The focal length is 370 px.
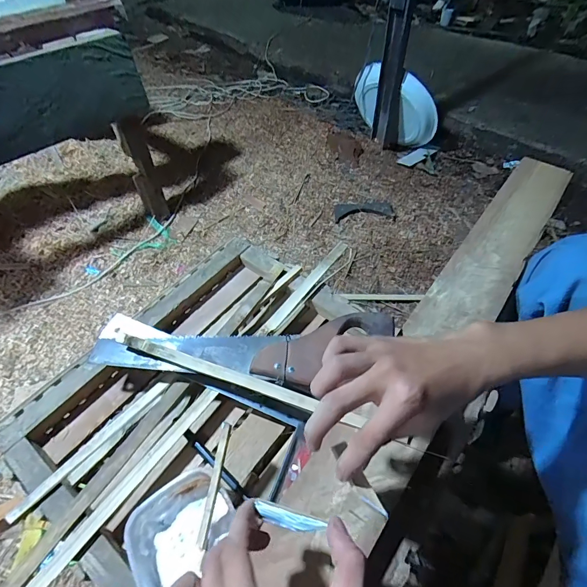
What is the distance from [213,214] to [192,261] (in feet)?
0.769

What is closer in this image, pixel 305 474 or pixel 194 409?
pixel 305 474

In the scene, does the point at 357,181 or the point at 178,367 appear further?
the point at 357,181

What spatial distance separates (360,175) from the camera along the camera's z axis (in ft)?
4.584

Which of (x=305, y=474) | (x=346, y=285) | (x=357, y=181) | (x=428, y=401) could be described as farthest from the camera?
(x=357, y=181)

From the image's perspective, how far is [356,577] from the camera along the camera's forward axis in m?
0.223

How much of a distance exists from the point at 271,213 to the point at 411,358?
1.052m

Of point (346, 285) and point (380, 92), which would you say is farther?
point (380, 92)

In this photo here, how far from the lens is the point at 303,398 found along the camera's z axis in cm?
38.3

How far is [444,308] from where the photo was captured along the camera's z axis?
1.505ft

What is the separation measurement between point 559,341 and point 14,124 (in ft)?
3.530

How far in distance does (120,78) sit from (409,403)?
103.2 cm

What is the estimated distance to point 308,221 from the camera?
124.7cm

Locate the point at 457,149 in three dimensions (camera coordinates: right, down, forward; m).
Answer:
(0.726, -0.638, 1.623)

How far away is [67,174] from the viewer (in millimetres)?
1281

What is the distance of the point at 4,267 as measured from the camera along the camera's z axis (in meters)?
1.042

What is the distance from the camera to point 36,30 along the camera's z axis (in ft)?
2.692

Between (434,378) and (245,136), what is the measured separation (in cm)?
158.9

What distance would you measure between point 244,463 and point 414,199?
3.821ft

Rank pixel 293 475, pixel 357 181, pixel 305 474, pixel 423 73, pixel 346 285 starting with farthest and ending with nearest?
pixel 423 73 → pixel 357 181 → pixel 346 285 → pixel 293 475 → pixel 305 474

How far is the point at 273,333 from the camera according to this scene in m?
0.474

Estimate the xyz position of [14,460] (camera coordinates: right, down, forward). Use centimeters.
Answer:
(-29.8, 17.8, 39.2)

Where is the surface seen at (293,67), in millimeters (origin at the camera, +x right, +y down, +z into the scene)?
(-2, -1370, 2232)
